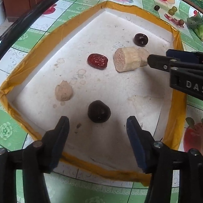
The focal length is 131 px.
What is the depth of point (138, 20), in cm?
26.1
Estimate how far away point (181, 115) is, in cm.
12.3
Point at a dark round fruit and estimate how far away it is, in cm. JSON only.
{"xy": [98, 110], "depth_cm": 13.7}
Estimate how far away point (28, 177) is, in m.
0.05
